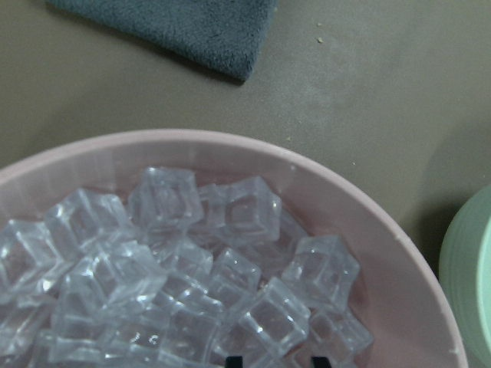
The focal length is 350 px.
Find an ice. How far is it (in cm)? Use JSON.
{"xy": [311, 267], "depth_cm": 17.2}
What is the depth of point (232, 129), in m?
0.213
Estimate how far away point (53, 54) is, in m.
0.192
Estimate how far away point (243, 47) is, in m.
0.201
